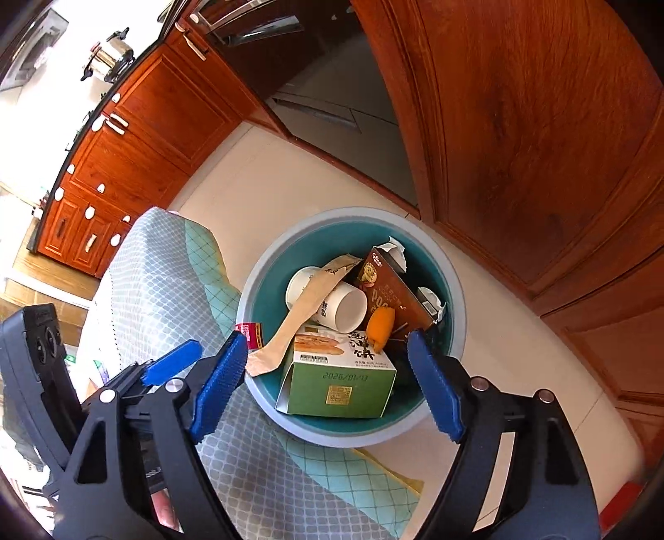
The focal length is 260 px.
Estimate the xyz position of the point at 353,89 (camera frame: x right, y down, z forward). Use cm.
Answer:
(3.9, -27.7, 32.5)

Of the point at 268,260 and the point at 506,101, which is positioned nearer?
the point at 506,101

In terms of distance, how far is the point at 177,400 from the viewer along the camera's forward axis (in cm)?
6.4

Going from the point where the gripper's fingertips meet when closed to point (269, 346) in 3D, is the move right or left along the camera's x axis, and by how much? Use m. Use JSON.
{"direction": "left", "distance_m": 0.064}

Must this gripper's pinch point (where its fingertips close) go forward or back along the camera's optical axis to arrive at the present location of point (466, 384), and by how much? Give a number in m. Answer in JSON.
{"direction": "back", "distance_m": 0.060}

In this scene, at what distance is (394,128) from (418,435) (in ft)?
2.169

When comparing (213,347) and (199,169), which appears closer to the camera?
(213,347)

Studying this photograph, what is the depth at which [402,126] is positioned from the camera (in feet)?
1.042

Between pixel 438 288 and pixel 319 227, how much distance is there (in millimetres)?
139

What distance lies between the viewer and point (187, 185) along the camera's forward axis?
118.0 cm

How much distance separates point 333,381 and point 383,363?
50 millimetres

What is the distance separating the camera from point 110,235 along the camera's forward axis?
1.003 m

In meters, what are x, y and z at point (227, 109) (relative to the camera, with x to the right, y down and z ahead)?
(-0.512, -0.800, 1.036)

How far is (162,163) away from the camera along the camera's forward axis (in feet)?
3.329

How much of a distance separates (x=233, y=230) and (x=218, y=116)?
650 mm

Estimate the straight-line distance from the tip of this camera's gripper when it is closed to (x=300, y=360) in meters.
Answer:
0.092

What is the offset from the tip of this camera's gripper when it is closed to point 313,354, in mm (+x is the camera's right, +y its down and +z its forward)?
(-15, 42, 93)

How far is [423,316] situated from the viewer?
0.228 metres

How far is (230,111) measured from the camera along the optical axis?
106.1cm

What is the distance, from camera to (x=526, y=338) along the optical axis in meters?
0.447

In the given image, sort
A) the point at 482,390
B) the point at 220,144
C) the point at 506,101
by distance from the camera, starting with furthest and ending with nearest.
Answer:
1. the point at 220,144
2. the point at 506,101
3. the point at 482,390

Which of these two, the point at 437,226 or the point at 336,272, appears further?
the point at 437,226

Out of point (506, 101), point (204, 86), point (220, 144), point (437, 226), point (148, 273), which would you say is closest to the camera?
point (506, 101)

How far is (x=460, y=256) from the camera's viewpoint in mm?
579

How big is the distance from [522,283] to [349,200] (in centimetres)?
56.2

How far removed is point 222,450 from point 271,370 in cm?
10.2

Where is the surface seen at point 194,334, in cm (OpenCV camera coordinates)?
(-17.6, 8.7, 29.3)
